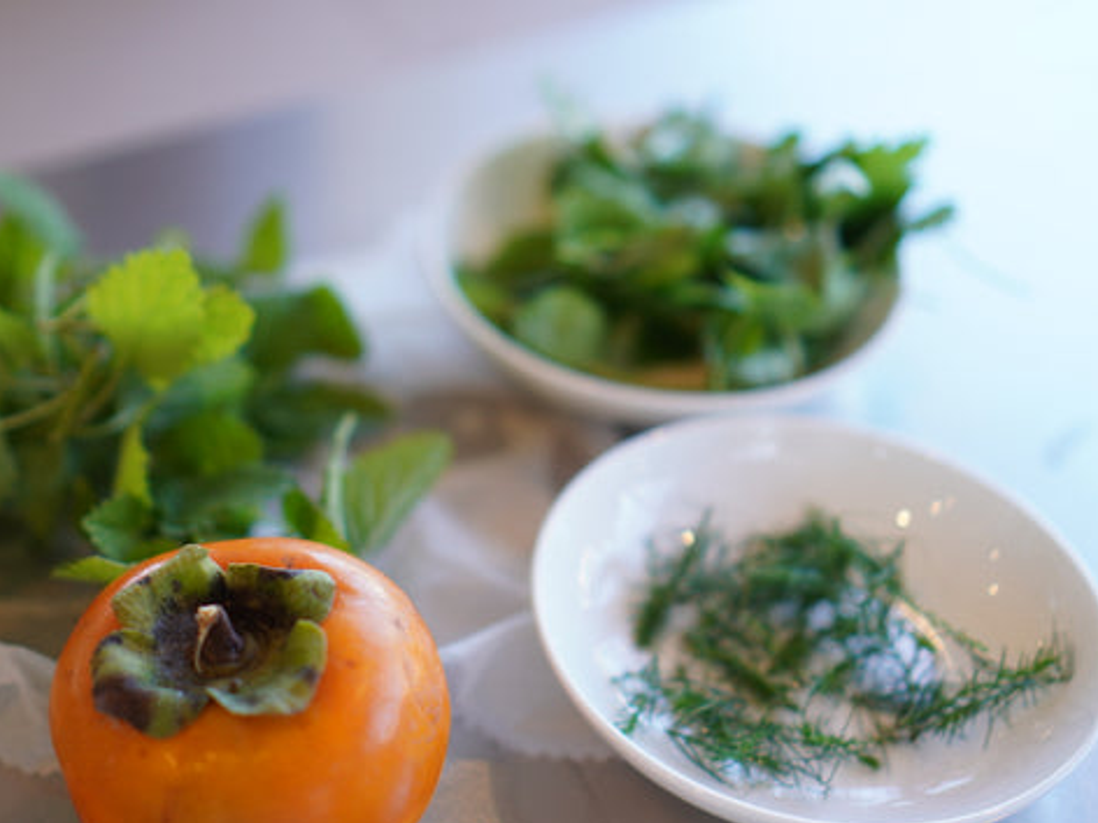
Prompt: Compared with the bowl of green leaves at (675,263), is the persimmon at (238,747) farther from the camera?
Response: no

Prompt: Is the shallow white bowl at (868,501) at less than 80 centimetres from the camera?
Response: yes

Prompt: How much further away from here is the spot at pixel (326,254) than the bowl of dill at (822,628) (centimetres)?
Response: approximately 13.0 centimetres

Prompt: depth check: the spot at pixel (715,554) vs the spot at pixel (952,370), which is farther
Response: the spot at pixel (952,370)

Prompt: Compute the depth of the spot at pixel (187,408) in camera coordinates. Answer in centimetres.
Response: approximately 36.3 centimetres

